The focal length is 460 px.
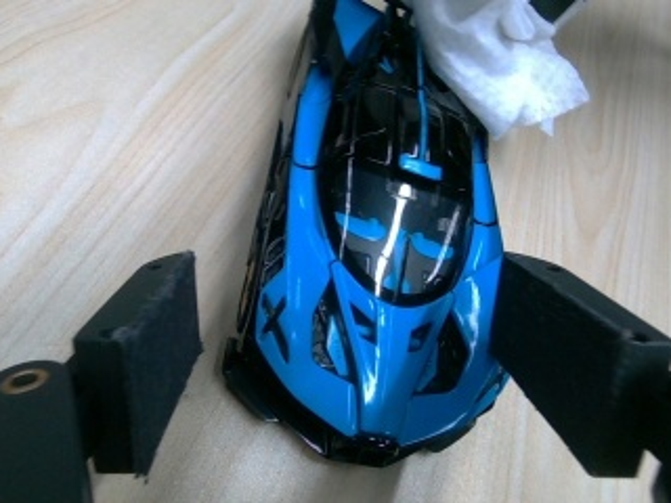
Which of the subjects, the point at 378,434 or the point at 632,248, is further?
the point at 632,248

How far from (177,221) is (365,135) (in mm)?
56

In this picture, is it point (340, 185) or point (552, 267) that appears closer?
point (552, 267)

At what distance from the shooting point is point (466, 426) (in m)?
0.107

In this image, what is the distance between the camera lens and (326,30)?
137 millimetres

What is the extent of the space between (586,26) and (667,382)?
26.1 cm

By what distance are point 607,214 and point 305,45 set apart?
5.29 inches

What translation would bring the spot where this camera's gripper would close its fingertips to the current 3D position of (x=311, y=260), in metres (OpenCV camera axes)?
(-0.008, -0.005, -0.008)

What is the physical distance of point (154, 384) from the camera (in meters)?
0.067

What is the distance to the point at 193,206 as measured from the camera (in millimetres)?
127

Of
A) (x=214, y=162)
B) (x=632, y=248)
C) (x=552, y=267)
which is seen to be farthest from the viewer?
(x=632, y=248)

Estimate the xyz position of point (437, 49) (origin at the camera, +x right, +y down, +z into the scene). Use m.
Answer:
(0.030, -0.061, 0.139)

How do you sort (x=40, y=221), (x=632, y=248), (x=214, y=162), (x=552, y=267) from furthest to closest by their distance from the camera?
(x=632, y=248), (x=214, y=162), (x=40, y=221), (x=552, y=267)

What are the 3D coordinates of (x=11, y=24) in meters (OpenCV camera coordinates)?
(-0.102, -0.072, 0.136)

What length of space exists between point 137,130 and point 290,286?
0.073 m

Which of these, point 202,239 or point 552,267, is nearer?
point 552,267

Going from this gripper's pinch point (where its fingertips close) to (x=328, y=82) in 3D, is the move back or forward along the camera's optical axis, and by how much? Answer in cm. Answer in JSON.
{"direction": "forward", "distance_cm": 2.0}

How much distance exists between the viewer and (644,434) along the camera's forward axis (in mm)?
67

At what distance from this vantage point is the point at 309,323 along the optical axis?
10.1 centimetres

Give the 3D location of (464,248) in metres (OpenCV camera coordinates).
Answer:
(0.033, -0.001, 0.121)

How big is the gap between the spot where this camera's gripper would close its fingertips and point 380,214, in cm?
1.9

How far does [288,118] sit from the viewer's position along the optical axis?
0.441 ft

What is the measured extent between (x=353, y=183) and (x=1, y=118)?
100 millimetres

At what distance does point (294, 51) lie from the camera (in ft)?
0.569

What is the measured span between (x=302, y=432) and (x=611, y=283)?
0.129 meters

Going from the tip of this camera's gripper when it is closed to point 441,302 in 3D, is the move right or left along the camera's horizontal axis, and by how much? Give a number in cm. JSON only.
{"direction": "right", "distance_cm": 2.3}

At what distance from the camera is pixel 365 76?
0.432 ft
